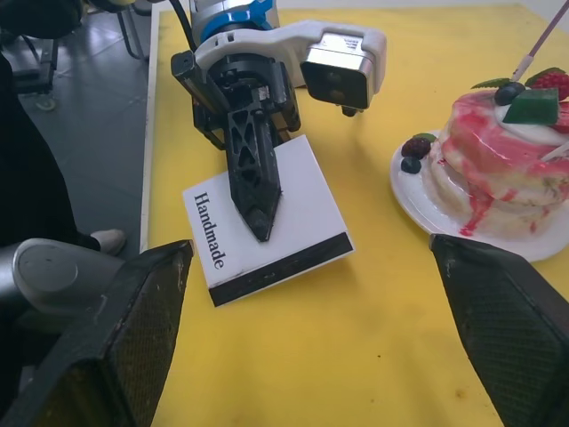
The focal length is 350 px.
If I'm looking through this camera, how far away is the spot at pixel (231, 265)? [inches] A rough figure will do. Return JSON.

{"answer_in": 8}

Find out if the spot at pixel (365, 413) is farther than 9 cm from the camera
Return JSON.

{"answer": true}

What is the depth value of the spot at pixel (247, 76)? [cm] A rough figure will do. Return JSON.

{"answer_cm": 20}

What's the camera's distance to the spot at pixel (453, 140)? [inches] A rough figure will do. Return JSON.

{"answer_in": 8}

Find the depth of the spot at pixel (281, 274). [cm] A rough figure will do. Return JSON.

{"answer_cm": 19}

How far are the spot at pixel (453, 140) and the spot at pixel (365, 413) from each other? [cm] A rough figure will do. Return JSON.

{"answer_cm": 16}

